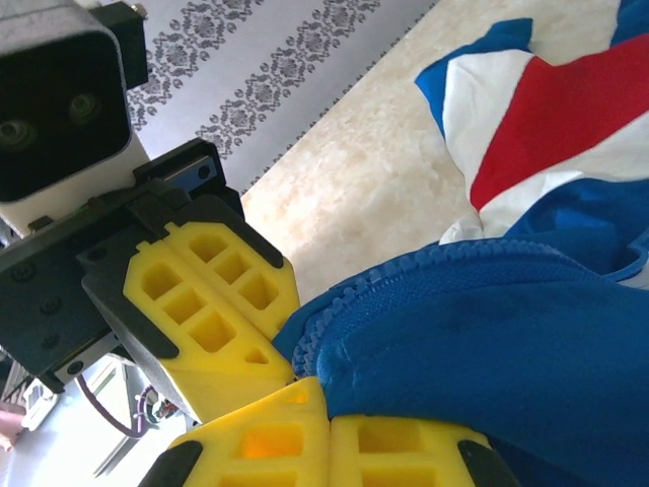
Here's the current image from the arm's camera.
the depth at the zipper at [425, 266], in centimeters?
8.2 centimeters.
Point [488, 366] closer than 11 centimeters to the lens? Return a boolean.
True
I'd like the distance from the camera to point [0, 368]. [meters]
Close to 0.999 meters.
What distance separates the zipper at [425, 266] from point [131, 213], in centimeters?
I'd say 10.1 centimeters.
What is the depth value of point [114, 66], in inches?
It's roughly 4.1 inches from the lens.
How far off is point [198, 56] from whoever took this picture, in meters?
I'd say 0.612 meters.
